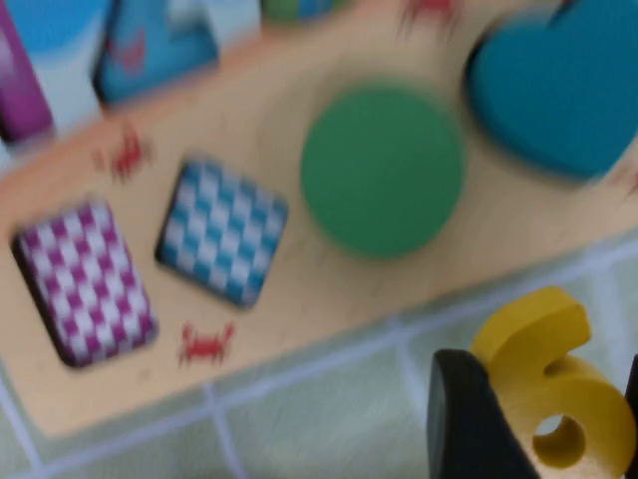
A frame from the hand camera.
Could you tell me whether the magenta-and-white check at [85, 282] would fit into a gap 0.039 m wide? yep
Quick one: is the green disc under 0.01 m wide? nope
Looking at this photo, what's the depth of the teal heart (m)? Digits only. 0.12
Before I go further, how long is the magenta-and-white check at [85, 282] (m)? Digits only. 0.03
